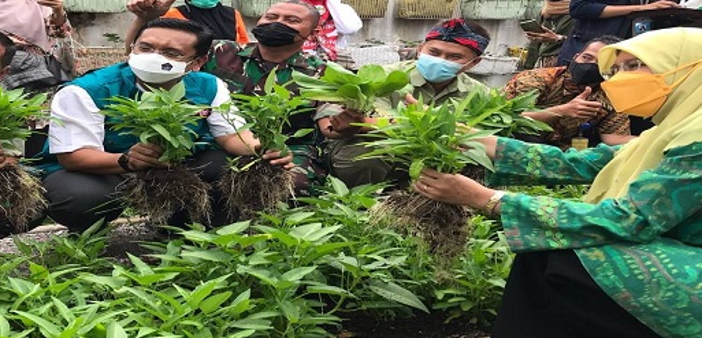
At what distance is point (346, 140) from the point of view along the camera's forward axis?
3945 millimetres

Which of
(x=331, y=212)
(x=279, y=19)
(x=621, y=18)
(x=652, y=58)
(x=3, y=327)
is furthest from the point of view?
(x=621, y=18)

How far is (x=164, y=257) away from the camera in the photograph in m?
2.52

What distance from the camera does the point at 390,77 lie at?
2.80 metres

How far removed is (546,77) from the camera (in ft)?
15.6

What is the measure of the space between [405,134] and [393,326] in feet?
2.71

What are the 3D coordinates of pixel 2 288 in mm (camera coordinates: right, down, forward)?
(-1217, 416, 2449)

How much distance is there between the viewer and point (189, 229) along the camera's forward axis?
3.45 meters

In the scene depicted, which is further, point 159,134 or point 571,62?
point 571,62

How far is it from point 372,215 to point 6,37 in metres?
1.79

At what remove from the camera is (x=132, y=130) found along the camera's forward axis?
294 cm

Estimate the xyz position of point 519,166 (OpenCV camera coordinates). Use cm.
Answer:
(66, -1, 296)

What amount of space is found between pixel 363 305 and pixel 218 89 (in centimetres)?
140

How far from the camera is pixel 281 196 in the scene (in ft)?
10.4

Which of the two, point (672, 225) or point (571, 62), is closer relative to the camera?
point (672, 225)

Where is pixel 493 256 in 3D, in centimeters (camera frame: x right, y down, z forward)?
(61, 38, 319)

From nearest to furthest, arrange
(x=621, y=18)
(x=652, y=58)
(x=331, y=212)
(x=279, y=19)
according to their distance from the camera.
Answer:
(x=652, y=58)
(x=331, y=212)
(x=279, y=19)
(x=621, y=18)

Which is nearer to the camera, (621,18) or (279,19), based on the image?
(279,19)

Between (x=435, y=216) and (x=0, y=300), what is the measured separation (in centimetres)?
157

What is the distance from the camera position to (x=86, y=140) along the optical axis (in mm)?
3232

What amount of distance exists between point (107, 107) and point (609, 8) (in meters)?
3.51

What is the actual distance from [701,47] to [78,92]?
2500 mm

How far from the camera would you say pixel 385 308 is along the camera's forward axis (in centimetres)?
287
